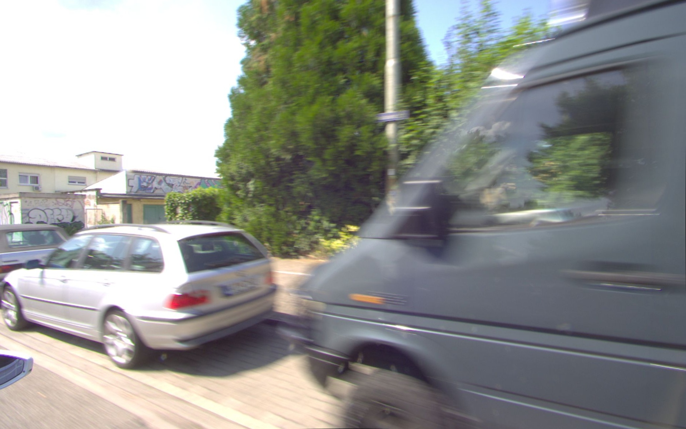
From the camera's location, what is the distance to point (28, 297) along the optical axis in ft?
15.2

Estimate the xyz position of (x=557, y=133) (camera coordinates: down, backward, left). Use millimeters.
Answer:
(-673, -2821, -1720)

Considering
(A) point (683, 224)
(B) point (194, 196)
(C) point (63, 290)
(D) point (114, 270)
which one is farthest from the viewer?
(B) point (194, 196)

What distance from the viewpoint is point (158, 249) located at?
396 cm

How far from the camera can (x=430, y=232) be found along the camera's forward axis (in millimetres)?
1568

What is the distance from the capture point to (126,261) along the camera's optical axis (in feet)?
12.4

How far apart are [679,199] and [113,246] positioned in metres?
5.10

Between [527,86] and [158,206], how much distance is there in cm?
2884

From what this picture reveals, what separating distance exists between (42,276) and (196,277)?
2.60m

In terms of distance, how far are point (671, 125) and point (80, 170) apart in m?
57.4

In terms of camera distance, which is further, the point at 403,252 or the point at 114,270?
the point at 114,270

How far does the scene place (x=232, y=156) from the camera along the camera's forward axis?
11.2 metres

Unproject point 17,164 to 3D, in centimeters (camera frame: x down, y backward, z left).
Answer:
(-633, -4058, 3772)

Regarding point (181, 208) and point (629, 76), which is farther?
point (181, 208)

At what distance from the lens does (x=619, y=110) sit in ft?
8.37

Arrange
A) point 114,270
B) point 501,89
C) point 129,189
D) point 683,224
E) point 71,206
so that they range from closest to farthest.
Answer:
point 683,224
point 501,89
point 114,270
point 71,206
point 129,189

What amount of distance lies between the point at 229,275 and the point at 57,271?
2.41 metres

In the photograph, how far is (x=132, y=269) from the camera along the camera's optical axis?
12.2 ft

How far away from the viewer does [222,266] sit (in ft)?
12.3

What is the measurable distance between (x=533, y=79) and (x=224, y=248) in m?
4.30

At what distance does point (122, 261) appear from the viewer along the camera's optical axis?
437cm

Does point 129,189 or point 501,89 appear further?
point 129,189

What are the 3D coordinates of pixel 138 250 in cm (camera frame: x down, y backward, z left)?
(32, -390, 228)
